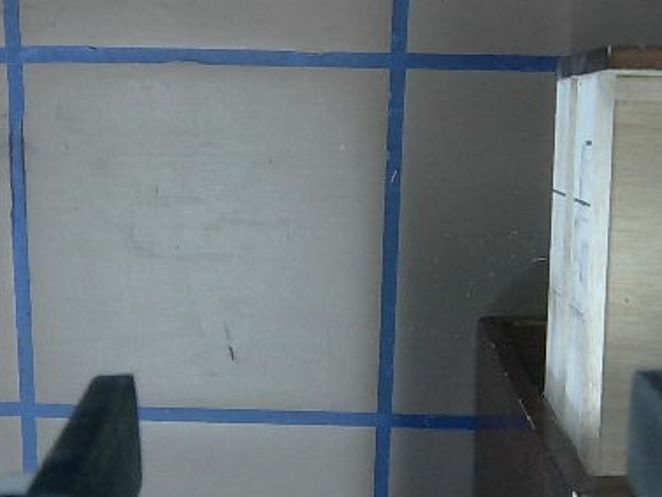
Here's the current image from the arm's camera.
1. Kindly provide the distance between point (292, 285) and point (257, 338). Use m. No need to be exact.
0.04 m
2. Depth estimate for point (457, 97), please. Use m. No need to be exact.
0.50 m
3. From the camera's point of view, is point (589, 109) more than 0.9 m away? (Y/N)
N
4. Ranking point (297, 385) and point (575, 345) by distance from the camera, which comes out farther?
point (297, 385)
5. Please report the distance between the lens and point (257, 338). Use m. No need to be exact.
0.54 m
